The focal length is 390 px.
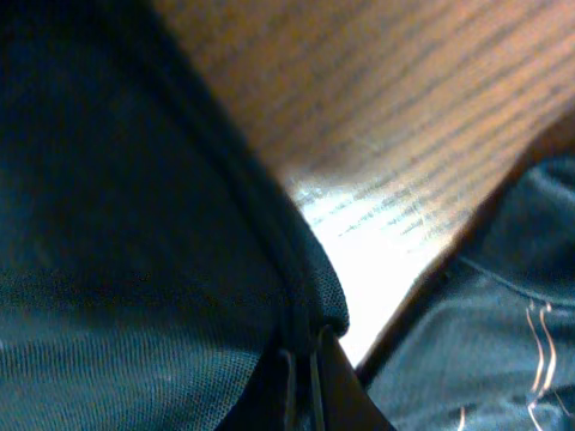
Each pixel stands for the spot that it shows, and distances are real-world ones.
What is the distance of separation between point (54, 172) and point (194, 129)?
0.093 ft

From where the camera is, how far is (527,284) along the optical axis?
9.4 cm

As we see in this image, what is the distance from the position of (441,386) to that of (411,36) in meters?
0.089

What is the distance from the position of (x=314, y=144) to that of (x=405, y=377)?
69 mm

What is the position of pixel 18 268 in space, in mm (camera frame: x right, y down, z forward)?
(-56, 11, 82)

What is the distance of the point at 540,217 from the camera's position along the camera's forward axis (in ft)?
0.290

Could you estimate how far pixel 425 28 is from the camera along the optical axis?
72mm

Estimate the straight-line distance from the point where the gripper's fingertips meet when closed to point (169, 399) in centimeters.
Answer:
3.4

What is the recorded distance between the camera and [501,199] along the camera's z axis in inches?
3.47

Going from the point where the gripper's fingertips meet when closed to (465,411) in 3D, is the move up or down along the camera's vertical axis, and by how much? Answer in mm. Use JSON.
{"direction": "down", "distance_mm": 21}

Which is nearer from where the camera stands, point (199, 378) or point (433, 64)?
point (433, 64)

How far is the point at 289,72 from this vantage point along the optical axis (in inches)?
2.91

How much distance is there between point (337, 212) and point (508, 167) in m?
0.040

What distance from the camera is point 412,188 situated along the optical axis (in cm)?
8.6

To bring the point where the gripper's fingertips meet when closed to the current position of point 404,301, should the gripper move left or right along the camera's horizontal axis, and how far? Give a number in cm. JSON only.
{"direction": "right", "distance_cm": 2.7}

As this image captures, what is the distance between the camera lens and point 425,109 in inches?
3.10

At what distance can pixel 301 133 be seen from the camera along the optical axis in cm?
7.9

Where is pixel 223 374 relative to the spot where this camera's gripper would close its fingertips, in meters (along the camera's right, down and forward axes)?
(-0.019, 0.004, 0.000)

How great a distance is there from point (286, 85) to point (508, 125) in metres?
0.048

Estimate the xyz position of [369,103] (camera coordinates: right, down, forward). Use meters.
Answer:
(0.017, -0.023, 0.078)

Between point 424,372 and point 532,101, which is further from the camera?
point 424,372

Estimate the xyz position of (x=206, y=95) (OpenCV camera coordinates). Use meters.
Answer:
(-0.015, -0.023, 0.073)

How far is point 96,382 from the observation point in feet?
0.307

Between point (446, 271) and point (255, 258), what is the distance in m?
0.047

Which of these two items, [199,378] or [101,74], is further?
[199,378]
